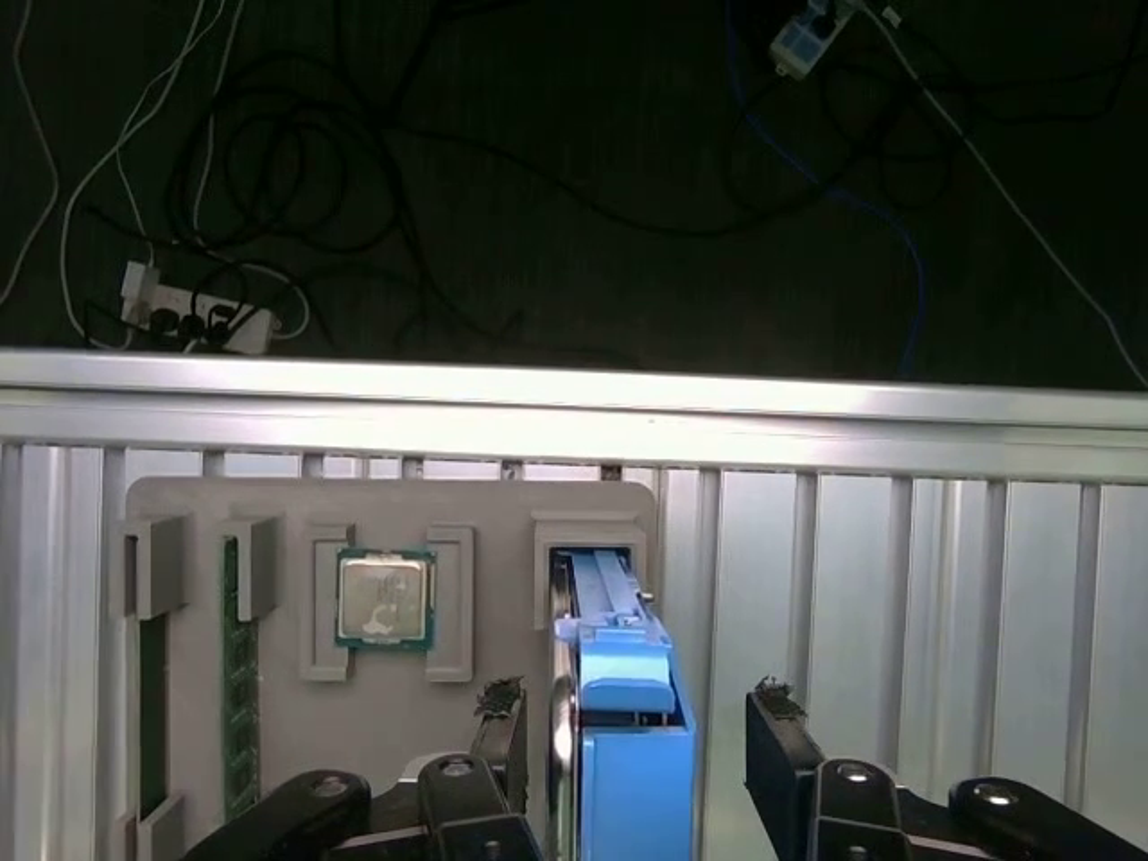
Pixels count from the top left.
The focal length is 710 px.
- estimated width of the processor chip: 0.036 m.
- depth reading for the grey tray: 0.274 m.
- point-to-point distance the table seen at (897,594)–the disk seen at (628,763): 0.202 m.
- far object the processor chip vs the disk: The processor chip.
